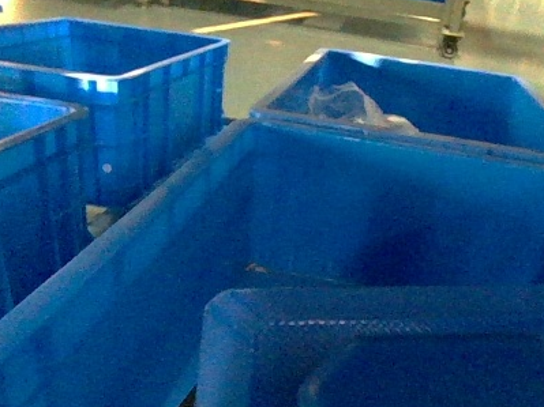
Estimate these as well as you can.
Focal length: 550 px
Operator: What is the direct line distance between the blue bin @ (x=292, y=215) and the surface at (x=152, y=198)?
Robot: Somewhere around 221 mm.
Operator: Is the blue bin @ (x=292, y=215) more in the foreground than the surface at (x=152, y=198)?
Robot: No
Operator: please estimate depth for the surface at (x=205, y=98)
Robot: It's 919 mm away.
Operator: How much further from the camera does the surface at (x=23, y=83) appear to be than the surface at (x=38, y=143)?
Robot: Just about 186 mm.
